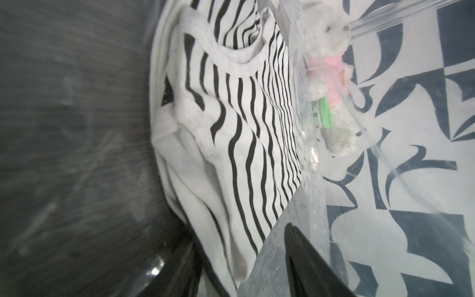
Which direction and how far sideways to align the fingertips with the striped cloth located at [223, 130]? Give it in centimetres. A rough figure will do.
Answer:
left by 1
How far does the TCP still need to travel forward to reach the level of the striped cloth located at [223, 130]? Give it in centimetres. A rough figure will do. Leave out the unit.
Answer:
3
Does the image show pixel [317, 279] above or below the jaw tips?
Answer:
below
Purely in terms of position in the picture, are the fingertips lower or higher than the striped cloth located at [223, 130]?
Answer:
lower
